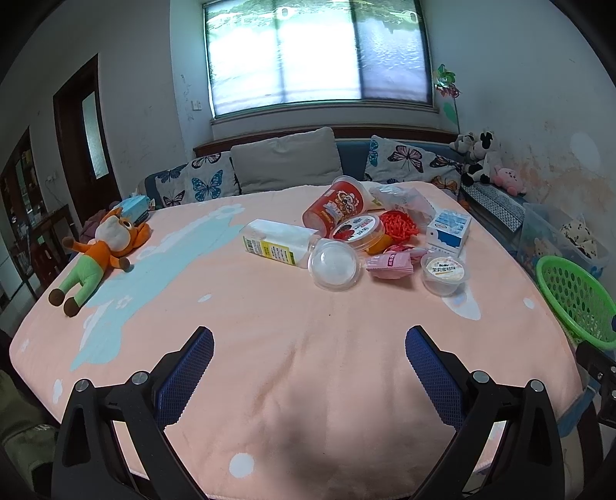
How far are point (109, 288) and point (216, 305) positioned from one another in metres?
0.28

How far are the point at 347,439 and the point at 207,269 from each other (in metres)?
0.33

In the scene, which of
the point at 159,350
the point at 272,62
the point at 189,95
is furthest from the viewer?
the point at 272,62

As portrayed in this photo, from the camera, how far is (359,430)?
0.16 meters

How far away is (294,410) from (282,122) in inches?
81.60

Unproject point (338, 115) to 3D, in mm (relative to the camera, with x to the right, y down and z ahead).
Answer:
(267, -1241, 1715)

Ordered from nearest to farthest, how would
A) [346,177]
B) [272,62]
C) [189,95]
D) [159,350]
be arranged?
[159,350], [346,177], [189,95], [272,62]

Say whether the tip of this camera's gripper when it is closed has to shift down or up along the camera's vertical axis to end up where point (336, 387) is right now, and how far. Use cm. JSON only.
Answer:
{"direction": "down", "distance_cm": 8.0}

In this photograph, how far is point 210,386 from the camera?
199 mm

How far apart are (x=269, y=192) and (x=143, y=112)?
4.919 ft

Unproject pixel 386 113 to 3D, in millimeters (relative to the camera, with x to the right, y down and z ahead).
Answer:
(685, -1282, 1674)

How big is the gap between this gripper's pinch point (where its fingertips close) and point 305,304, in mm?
160

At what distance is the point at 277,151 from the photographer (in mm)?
1178

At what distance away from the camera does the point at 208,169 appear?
1227 millimetres

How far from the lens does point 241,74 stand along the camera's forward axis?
1563mm

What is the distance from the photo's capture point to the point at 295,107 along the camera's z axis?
5.543ft

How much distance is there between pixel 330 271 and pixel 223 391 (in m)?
0.19

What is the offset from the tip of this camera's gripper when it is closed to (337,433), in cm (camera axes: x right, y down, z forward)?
(2.5, 10.6, 2.6)

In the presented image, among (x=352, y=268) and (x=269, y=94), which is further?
(x=269, y=94)

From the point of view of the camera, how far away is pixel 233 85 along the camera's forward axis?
1.62m

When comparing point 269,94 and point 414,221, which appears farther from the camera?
point 269,94

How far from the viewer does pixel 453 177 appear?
3.720ft

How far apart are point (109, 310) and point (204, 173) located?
1137mm

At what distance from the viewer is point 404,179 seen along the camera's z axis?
3.815 ft

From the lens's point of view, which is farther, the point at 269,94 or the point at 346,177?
the point at 269,94

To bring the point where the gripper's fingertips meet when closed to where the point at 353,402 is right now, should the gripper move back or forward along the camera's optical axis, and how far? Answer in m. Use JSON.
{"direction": "forward", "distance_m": 0.049}

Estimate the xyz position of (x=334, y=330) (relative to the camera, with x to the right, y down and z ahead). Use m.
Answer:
(0.030, 0.075, 0.251)
